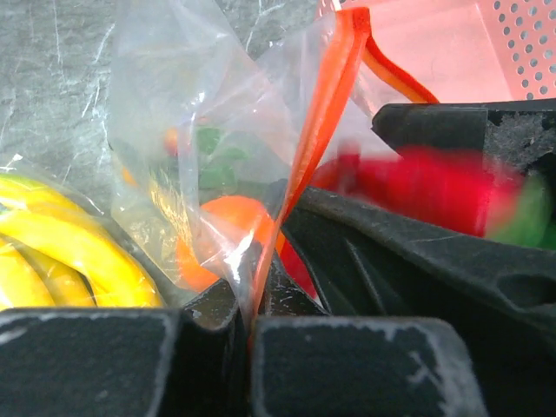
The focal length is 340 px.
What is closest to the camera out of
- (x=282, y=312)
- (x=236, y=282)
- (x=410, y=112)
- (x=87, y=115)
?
(x=282, y=312)

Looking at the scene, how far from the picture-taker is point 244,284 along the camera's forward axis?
9.7cm

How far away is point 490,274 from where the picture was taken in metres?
0.065

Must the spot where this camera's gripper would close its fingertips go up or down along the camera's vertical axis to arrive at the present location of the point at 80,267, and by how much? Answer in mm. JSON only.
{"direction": "down", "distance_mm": 23}

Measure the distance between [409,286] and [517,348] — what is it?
0.082ft

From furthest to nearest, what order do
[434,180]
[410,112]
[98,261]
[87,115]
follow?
[87,115]
[98,261]
[410,112]
[434,180]

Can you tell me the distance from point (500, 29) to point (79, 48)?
440mm

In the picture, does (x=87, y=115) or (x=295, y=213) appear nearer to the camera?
(x=295, y=213)

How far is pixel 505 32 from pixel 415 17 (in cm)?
9.5

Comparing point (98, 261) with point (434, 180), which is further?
point (98, 261)

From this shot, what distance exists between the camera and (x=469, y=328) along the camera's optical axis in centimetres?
6.8

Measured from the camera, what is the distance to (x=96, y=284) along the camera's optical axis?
0.258 m

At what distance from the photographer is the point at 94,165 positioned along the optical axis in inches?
12.85

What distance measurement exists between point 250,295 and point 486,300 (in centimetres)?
5.4

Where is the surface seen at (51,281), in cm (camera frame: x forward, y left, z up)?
(25.0, 16.8, -5.3)

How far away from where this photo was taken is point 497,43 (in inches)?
14.60

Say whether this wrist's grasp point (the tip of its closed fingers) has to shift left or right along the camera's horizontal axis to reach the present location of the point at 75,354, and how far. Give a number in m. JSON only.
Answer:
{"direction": "left", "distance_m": 0.021}

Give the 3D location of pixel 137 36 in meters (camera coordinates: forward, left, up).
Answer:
(0.335, 0.139, 0.173)

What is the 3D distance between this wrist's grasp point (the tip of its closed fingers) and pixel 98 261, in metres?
0.171

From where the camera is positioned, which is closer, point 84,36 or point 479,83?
point 84,36

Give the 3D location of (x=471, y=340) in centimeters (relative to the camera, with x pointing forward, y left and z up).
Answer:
(6.9, -4.0, -2.7)

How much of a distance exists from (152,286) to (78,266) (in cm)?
5.5

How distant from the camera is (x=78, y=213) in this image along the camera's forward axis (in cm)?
27.4

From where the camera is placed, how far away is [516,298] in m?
0.060

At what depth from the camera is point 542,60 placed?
0.332 m

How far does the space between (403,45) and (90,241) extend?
361mm

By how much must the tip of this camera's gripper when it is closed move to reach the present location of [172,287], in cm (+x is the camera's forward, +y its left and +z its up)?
(17.3, 10.1, -5.4)
